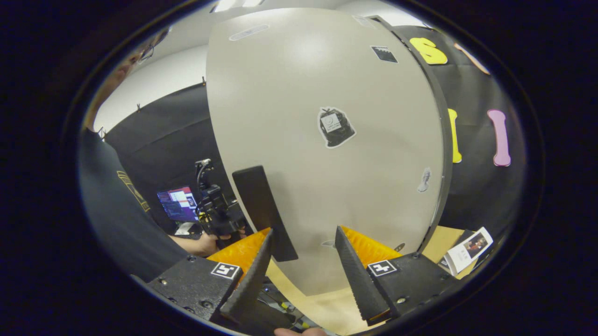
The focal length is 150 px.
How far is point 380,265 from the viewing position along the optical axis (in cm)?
6.0

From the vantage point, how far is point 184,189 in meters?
0.585

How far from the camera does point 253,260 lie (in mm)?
78

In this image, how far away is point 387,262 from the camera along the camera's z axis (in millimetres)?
60

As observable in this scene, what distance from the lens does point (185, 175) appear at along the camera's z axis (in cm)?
63.9

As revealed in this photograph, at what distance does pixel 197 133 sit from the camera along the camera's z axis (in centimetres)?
63.8

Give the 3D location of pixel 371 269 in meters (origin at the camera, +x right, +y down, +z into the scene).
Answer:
(0.039, 0.061, 0.058)

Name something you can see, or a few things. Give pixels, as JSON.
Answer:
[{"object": "flat black handle strip", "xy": [264, 212]}, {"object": "tall pale-grey cabinet door", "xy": [327, 154]}]

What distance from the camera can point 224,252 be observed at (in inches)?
3.20

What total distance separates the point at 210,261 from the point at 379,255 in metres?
0.108

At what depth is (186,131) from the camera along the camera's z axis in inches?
23.80

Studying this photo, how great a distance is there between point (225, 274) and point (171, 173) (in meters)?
0.861

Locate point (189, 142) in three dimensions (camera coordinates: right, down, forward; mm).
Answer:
(-587, -176, 624)
